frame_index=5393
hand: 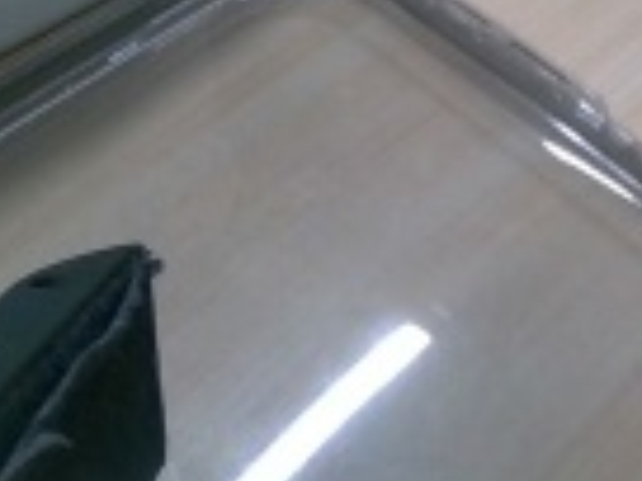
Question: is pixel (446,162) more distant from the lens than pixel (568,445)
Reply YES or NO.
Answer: YES.

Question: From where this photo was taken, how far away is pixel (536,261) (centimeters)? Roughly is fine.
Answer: About 17 cm.

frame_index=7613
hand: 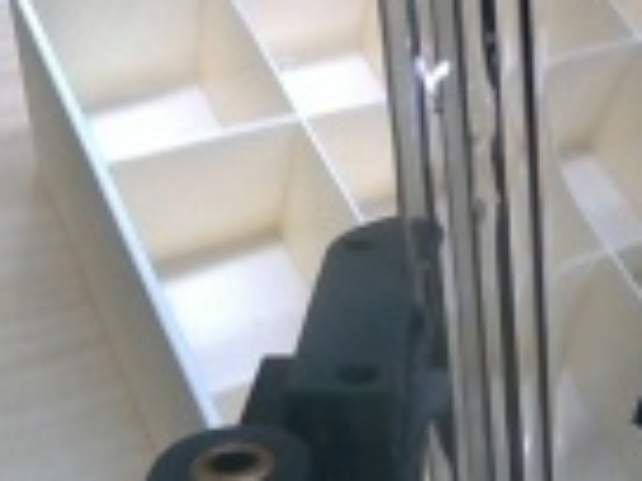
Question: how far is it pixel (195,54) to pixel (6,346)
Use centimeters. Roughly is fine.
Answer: About 10 cm.

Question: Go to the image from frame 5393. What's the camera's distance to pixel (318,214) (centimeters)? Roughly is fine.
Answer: About 17 cm.

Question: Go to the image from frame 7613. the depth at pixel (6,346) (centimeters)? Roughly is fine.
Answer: About 27 cm.

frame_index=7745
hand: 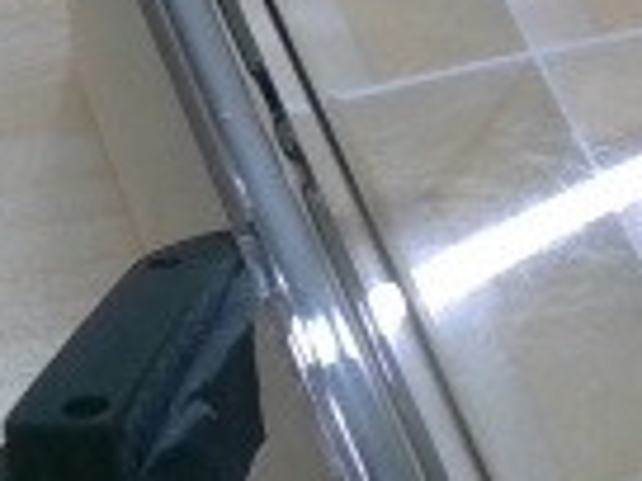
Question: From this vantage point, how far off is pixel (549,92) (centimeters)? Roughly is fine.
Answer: About 15 cm.

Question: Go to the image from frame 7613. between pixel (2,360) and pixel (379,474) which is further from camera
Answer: Pixel (2,360).

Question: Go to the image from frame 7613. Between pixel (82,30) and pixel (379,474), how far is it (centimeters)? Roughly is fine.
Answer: About 24 cm.

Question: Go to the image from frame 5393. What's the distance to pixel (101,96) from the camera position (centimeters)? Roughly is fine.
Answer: About 18 cm.

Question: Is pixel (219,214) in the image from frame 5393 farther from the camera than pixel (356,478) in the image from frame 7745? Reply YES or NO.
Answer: YES.

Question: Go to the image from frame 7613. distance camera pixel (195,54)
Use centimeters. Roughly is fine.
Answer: About 32 cm.

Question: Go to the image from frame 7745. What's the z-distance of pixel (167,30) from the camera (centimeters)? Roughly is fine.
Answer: About 10 cm.

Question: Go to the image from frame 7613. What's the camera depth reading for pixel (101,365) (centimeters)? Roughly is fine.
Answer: About 27 cm.

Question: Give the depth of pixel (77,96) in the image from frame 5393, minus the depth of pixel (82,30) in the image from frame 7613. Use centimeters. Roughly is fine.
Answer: -11 cm.

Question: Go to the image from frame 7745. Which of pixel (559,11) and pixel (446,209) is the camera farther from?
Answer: Pixel (559,11).

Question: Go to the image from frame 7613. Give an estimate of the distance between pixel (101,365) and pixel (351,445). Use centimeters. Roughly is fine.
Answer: About 20 cm.

